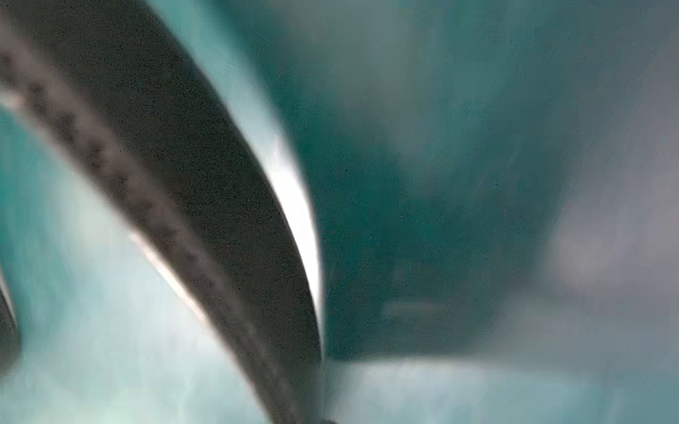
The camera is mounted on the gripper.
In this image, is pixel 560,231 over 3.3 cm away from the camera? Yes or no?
Yes

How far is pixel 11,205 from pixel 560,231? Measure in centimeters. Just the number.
14.9

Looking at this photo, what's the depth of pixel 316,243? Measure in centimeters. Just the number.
9.5

